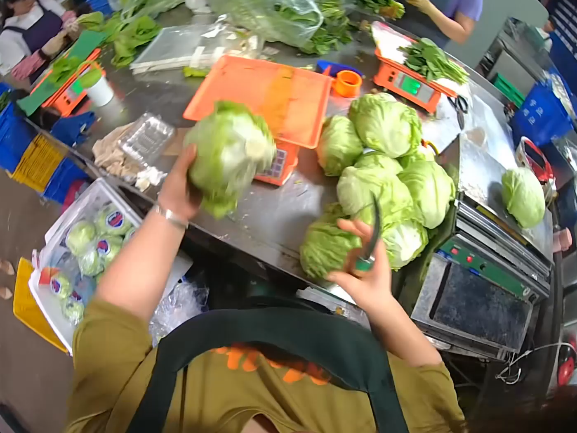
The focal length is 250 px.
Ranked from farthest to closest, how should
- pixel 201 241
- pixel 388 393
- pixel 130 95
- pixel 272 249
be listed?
1. pixel 201 241
2. pixel 130 95
3. pixel 272 249
4. pixel 388 393

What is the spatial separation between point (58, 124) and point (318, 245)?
0.899 m

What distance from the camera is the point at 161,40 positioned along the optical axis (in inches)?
27.98

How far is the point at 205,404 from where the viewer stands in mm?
185

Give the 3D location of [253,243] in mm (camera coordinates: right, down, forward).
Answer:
(-76, 60, 548)

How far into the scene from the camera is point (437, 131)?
726mm

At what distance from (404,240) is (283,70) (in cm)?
48.7

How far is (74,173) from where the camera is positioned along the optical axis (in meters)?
1.194

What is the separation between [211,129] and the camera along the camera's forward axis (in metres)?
0.304

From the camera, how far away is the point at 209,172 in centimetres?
30.8

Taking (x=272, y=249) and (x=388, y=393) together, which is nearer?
(x=388, y=393)

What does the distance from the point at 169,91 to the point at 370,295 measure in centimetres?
78.2

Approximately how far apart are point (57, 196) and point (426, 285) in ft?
6.173

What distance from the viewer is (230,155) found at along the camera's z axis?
0.304m

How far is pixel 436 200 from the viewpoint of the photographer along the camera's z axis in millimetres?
434

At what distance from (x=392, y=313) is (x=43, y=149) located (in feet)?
5.638

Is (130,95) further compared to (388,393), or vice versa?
(130,95)

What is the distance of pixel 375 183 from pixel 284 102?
292 millimetres

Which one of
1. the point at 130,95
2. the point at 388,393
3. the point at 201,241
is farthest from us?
the point at 201,241

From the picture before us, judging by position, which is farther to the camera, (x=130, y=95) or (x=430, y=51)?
(x=130, y=95)

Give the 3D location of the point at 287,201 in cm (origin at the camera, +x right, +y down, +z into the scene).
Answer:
(-0.2, -3.6, 59.3)

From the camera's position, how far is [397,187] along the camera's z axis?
0.398 m

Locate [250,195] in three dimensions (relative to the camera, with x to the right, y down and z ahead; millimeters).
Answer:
(-87, -49, 583)
